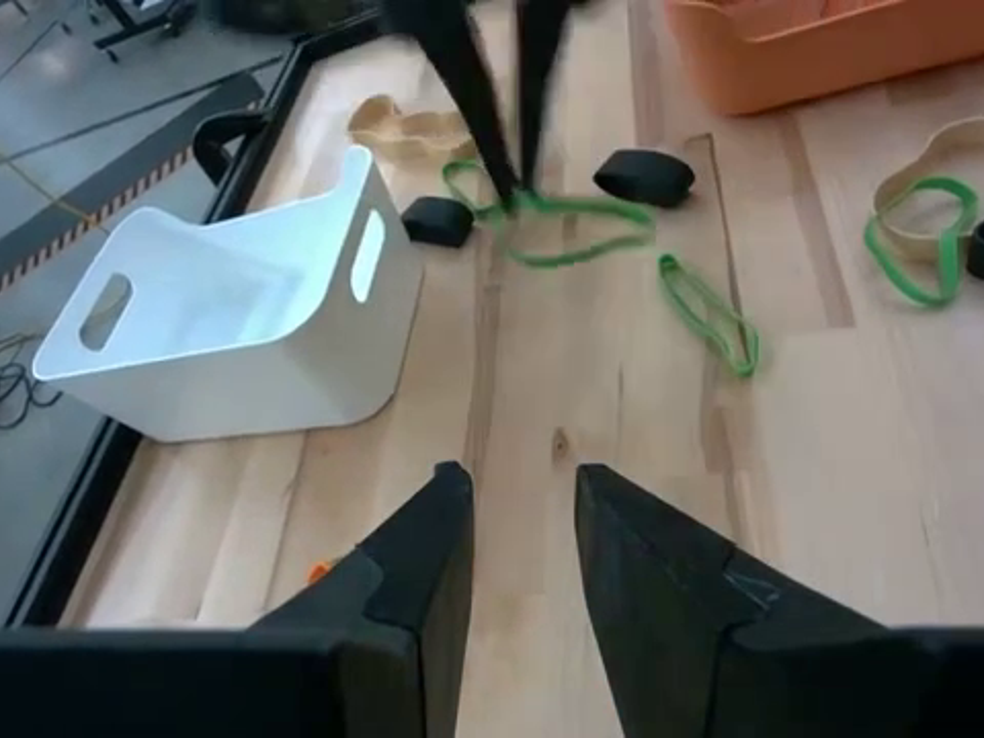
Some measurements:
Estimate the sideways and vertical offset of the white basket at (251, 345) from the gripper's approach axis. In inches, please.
Move 4.2 in to the left and 1.3 in down.
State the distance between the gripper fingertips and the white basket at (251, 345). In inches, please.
That's about 8.5 in.
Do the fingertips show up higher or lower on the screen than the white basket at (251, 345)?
The fingertips are lower in the camera image.
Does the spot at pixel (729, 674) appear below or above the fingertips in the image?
In the image, the spot at pixel (729, 674) is below the fingertips.
